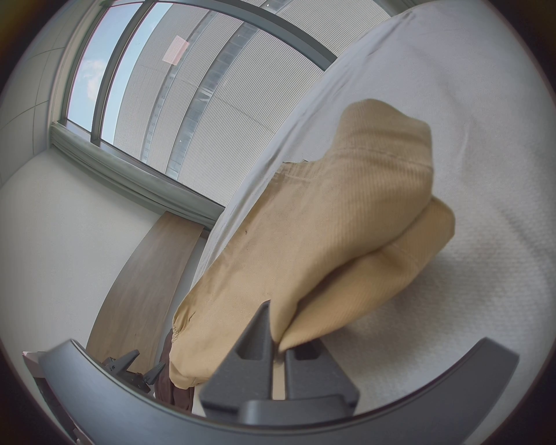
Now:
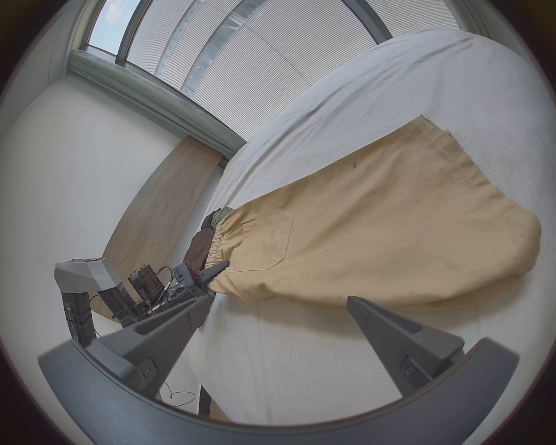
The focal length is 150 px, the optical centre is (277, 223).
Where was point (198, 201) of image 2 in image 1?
[182, 282]
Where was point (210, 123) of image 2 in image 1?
[184, 196]
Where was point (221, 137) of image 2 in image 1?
[198, 208]
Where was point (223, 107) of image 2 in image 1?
[195, 177]
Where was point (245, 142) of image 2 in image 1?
[223, 210]
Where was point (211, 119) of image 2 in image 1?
[185, 191]
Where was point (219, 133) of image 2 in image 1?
[195, 204]
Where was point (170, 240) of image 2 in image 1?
[155, 330]
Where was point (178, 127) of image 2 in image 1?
[154, 203]
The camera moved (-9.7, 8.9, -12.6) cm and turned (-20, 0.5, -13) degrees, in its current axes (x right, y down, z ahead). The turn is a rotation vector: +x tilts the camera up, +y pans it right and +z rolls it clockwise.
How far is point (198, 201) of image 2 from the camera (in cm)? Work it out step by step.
Match in image 1: (182, 282)
Lens distortion: too large to triangulate
Depth by eye ≈ 108.4 cm
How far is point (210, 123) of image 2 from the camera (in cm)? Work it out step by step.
Match in image 1: (184, 196)
Lens distortion: too large to triangulate
Depth by eye ≈ 105.5 cm
